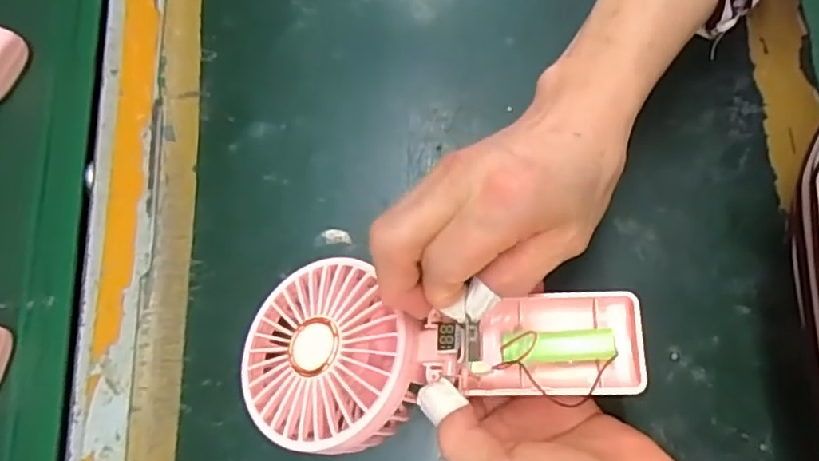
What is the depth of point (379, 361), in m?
0.258
